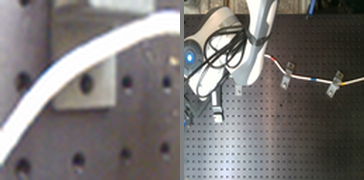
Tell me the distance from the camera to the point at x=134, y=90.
0.158 meters
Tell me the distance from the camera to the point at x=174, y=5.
0.170 meters
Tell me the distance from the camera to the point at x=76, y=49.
0.137 meters
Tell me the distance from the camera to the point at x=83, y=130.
0.145 meters
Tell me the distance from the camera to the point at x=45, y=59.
0.134 meters
